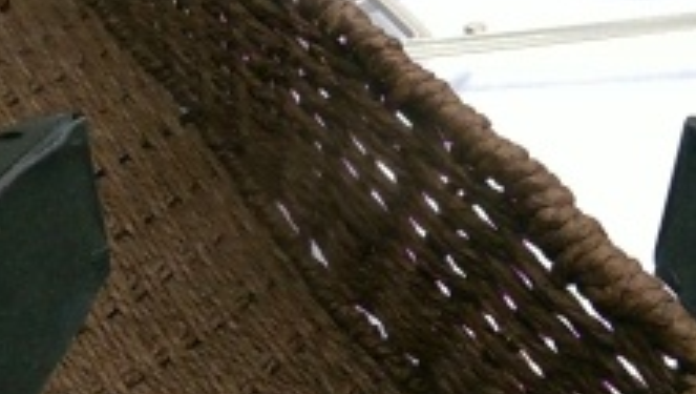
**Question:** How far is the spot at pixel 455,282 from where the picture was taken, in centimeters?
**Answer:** Roughly 17.4 cm.

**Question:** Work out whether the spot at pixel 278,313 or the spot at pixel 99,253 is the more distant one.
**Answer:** The farther one is the spot at pixel 278,313.

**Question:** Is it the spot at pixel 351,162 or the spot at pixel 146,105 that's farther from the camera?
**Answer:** The spot at pixel 146,105 is deeper.

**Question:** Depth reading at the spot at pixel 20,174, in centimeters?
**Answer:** About 7.6 cm.

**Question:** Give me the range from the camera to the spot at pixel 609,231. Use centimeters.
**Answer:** The spot at pixel 609,231 sits about 28.0 cm away.

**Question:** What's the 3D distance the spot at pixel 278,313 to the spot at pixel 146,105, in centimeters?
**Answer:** Best guess: 10.7 cm.

